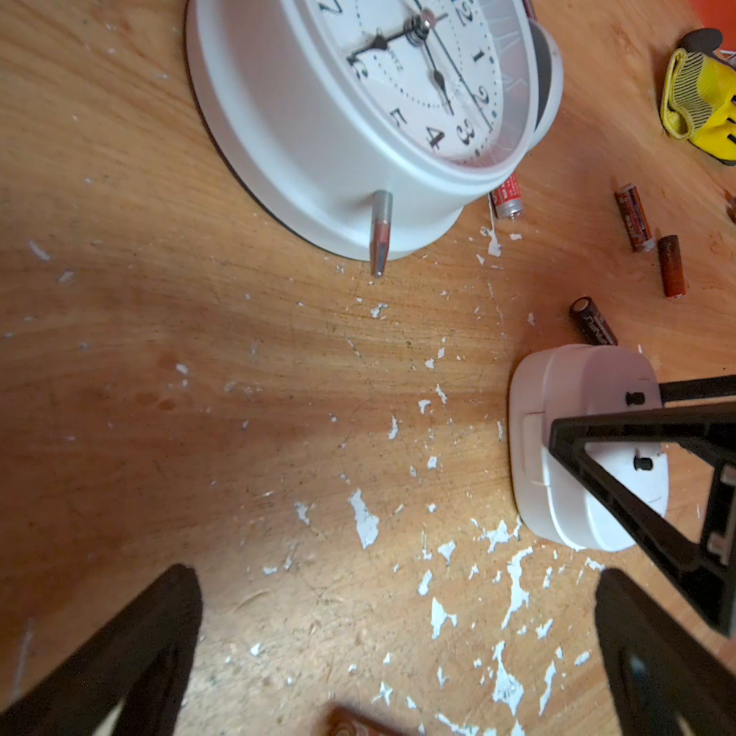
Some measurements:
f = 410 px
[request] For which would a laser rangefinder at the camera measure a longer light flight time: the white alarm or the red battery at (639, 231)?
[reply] the red battery
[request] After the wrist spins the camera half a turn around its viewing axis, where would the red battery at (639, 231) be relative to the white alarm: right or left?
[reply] left
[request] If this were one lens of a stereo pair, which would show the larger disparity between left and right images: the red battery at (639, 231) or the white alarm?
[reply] the white alarm
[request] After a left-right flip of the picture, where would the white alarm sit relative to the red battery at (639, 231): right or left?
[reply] right
